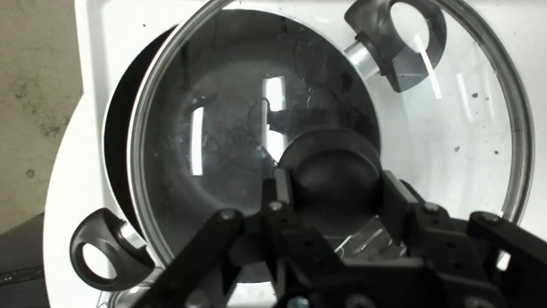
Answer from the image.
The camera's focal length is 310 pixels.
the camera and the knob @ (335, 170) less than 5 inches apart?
No
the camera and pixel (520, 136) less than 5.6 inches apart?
No
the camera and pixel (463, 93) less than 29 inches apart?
Yes
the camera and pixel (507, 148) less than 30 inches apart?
Yes
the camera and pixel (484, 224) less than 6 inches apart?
Yes
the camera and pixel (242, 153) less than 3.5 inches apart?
No
